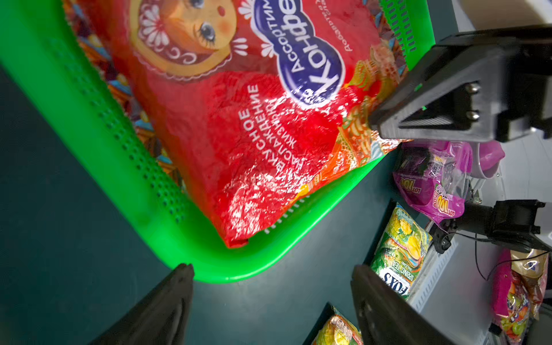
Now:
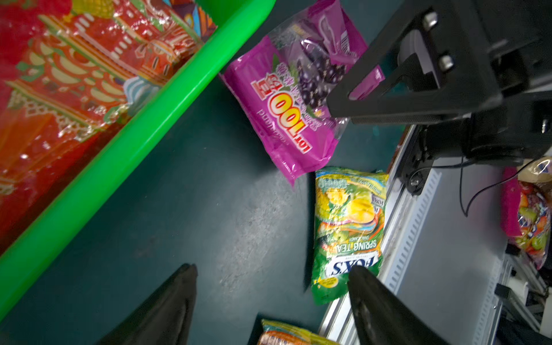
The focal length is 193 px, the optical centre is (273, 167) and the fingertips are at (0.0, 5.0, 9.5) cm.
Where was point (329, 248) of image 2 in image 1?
[388, 259]
